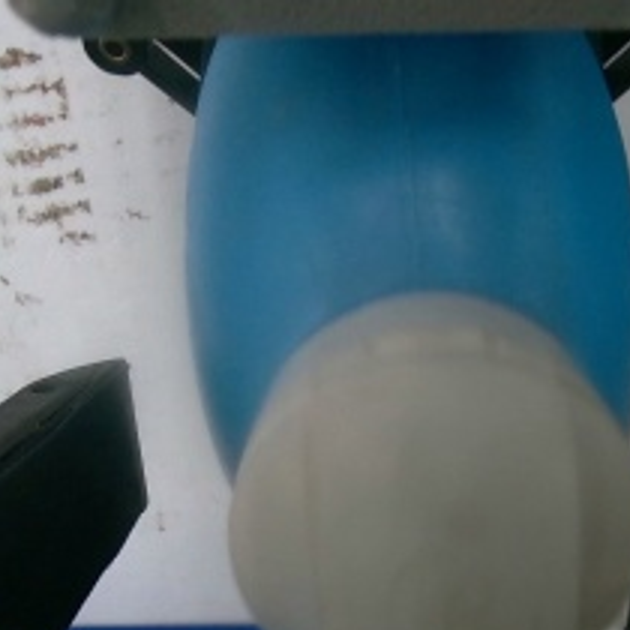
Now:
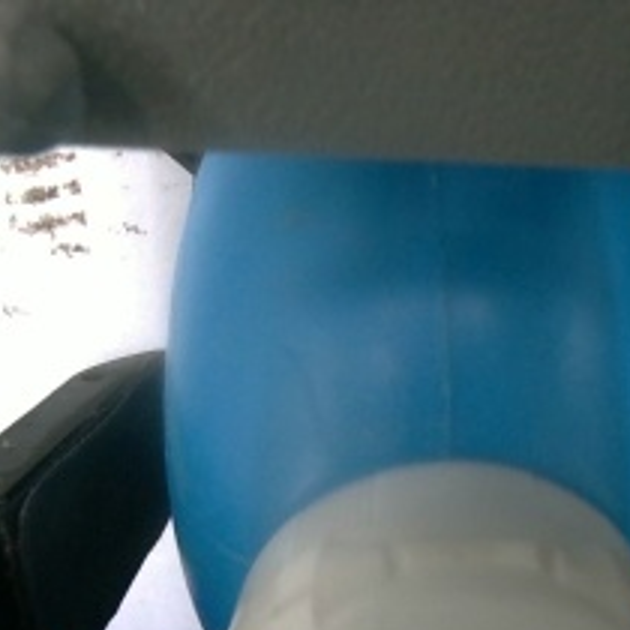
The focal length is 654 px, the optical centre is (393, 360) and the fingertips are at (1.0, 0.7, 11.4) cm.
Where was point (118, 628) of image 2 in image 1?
[131, 601]
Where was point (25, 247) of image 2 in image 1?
[34, 236]
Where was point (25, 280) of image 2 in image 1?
[36, 268]
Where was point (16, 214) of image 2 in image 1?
[24, 205]
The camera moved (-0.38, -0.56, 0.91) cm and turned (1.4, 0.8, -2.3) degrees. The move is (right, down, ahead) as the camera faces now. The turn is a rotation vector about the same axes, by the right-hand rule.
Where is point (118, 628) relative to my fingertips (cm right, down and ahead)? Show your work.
Same point in image 1: (131, 601)
Lens distortion: small, but the parallax is too slight for a reliable depth
Depth ≈ 30.5 cm
Right of the camera ≈ -13.0 cm
Down from the camera ≈ 12.6 cm
Offset = (right, down, depth) − fingertips = (-13.0, 12.6, 30.5) − (1.0, 0.7, 11.4) = (-14.0, 11.9, 19.1) cm
Would the fingertips close on that exact spot? no
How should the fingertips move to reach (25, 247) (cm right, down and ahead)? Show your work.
Same point in image 1: (34, 236)
Lens distortion: small
With the camera's turn undone = (34, 236) rotated by (-1.4, -0.8, 2.3) degrees = (29, 237)
Parallax in y = 237 − 247 = -10 px
Pixels from centre = 237 − 360 = -123 px
Depth = (focal length × move down − pixels from centre × move ahead) / parallax = (654 × (-0.56) − (-123) × 0.91) / (-10) = (-366.24 − (-111.93)) / (-10) = -254.31 / (-10) = 25.4 cm
Right of the camera = (x − centre x) × depth / focal length = (25 − 393) × 25.4 / 654 = -14.3 cm
Down from the camera = (y − centre y) × depth / focal length = (247 − 360) × 25.4 / 654 = -4.4 cm
Offset = (right, down, depth) − fingertips = (-14.3, -4.4, 25.4) − (1.0, 0.7, 11.4) = (-15.3, -5.1, 14.0) cm
Would the fingertips close on that exact spot? no
